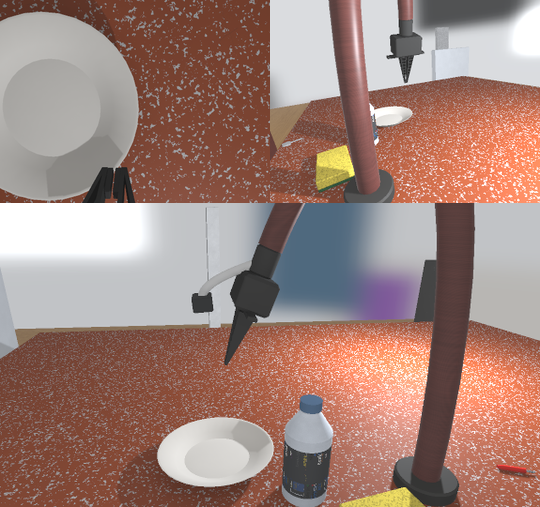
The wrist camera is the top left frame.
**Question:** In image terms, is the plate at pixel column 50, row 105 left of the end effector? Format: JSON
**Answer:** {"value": true}

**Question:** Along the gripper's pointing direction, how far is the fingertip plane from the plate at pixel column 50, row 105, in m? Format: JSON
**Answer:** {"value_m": 0.132}

